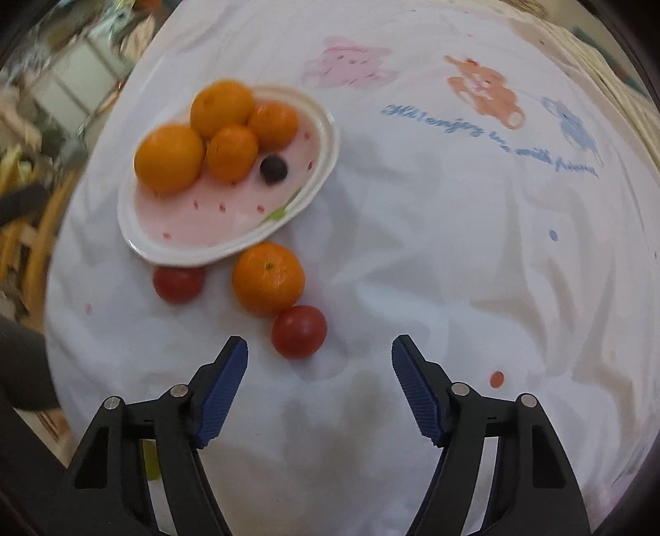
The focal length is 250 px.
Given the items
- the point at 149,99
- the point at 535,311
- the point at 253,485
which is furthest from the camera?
the point at 149,99

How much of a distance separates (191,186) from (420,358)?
213mm

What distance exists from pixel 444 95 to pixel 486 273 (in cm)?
19.4

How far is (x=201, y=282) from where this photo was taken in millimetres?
161

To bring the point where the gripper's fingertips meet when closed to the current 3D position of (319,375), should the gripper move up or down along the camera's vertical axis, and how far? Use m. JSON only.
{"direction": "down", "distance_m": 0.022}

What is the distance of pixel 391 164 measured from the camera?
17.5 centimetres

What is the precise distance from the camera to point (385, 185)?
0.562 feet

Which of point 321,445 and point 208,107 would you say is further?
point 208,107

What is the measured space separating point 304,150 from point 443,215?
0.120 metres

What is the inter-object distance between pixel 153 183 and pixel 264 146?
3.79 inches

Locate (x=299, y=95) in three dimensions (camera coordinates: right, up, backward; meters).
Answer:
(-0.019, 0.164, -0.190)

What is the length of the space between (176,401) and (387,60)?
14.26 inches

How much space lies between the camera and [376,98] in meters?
0.197

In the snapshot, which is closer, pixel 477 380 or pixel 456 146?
pixel 477 380

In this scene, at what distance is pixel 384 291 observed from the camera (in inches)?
5.95

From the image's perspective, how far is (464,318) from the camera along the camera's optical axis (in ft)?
0.462

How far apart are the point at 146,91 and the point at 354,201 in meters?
0.317

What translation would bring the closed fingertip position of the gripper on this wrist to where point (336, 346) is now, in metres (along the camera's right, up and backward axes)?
(0.008, -0.006, -0.016)

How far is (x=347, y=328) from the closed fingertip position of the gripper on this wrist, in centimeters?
2.4

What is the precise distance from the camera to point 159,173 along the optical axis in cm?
15.6

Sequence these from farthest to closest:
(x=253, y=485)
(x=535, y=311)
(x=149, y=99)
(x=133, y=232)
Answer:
1. (x=149, y=99)
2. (x=133, y=232)
3. (x=535, y=311)
4. (x=253, y=485)

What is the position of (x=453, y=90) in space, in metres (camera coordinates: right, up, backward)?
(0.146, 0.201, -0.195)

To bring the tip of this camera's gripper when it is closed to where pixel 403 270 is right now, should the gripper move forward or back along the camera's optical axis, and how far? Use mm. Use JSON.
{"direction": "forward", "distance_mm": 23}

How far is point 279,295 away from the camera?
5.34 inches

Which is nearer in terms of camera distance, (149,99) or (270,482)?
(270,482)

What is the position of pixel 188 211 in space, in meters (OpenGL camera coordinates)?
(-0.109, 0.052, -0.187)

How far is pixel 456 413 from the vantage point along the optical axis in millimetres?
64
